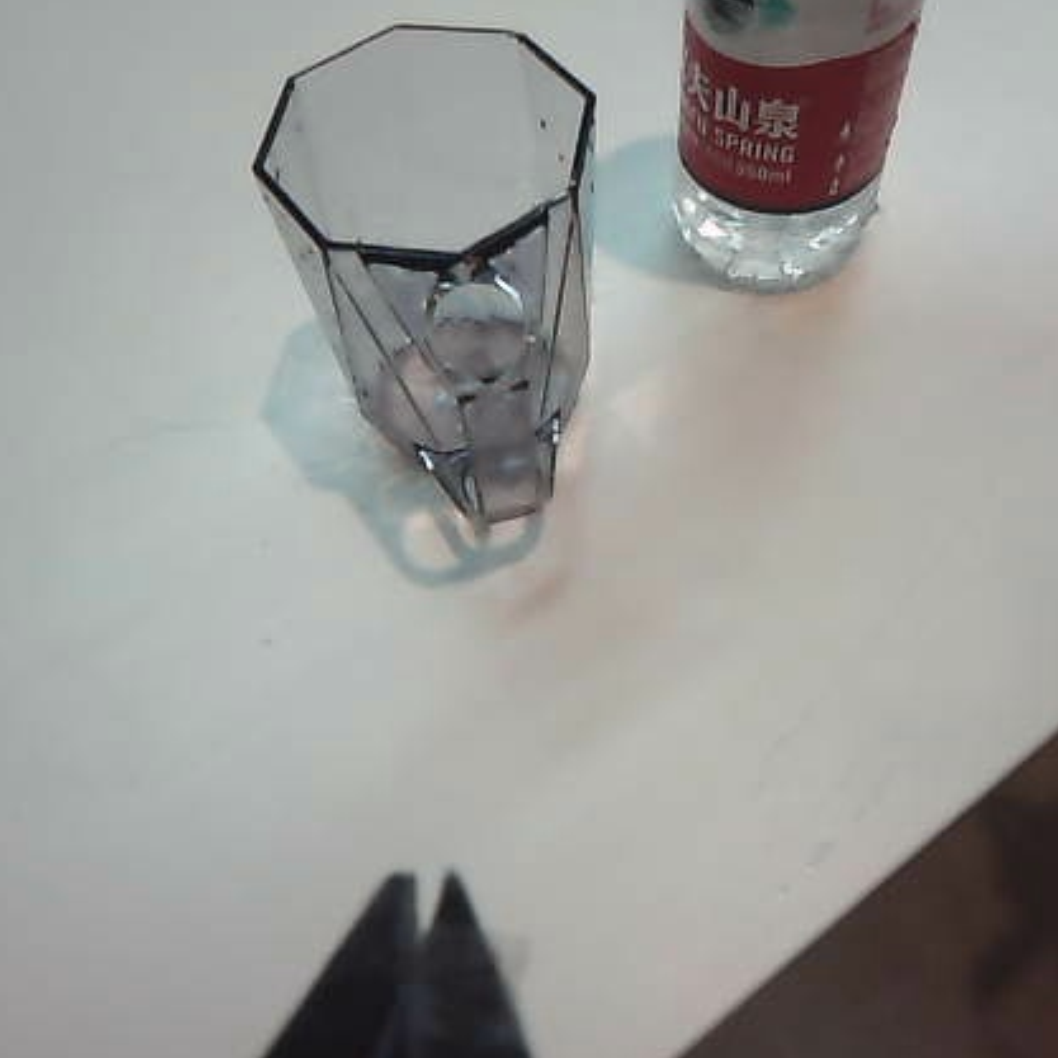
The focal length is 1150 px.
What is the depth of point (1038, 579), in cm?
30.6
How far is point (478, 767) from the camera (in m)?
0.29
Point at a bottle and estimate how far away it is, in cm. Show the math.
Location: (795, 62)
Edge pixels: (684, 62), (907, 71)
Span in pixels = sqrt((907 - 684)**2 + (71 - 62)**2) = 223 px
Actual span ~ 5.9 cm
Distance from the camera = focal length * actual span / span in pixels = 1150 * 5.9 / 223 = 30.4 cm
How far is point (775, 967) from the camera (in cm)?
25.9
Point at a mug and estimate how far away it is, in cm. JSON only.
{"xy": [435, 257], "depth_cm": 24.5}
